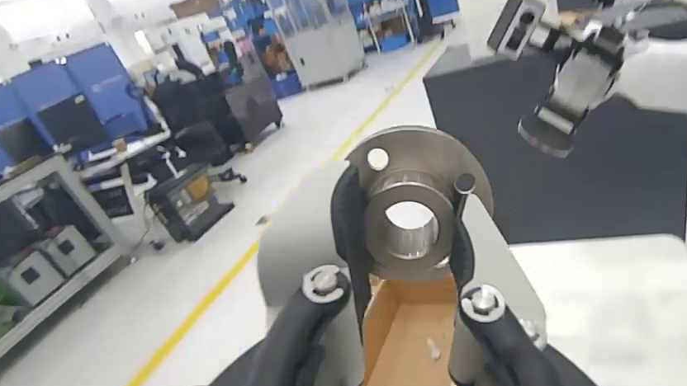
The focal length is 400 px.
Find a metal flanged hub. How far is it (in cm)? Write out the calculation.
Position in the image: (414, 165)
Opposite edges: (408, 126), (438, 264)
Span in pixels = sqrt((438 - 408)^2 + (264 - 126)^2) = 141 px
True span ≈ 4.6 cm
Distance = focal length * true span / span in pixels = 400 * 4.6 / 141 = 13.0 cm
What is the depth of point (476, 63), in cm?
118.5
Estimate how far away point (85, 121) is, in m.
2.490
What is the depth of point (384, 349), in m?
0.655
